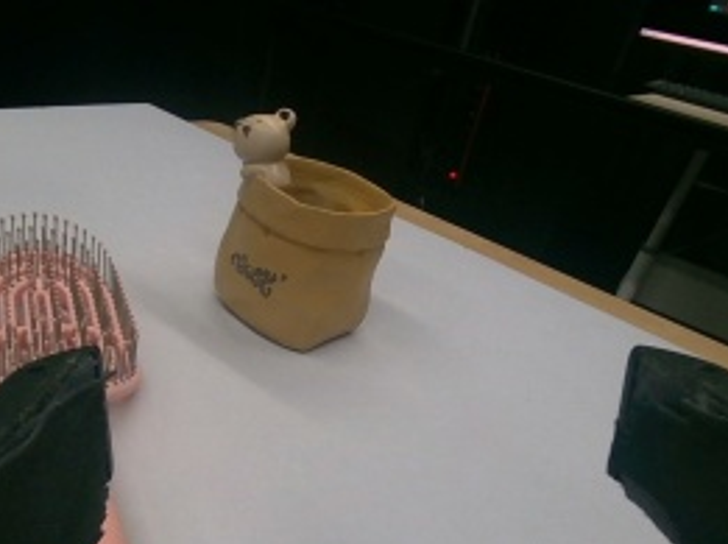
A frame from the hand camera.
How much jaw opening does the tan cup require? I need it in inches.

3

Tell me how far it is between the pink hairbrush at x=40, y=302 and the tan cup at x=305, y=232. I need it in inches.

5

